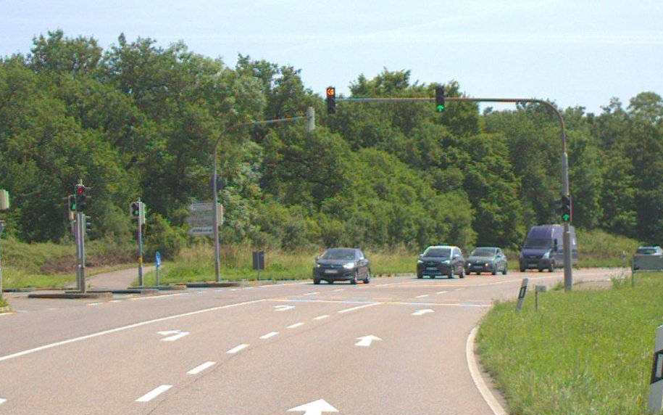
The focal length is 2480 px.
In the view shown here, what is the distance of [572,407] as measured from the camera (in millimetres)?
21854

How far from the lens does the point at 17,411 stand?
77.9 ft

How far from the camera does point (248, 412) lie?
79.5 feet

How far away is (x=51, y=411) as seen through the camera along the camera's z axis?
77.8 ft
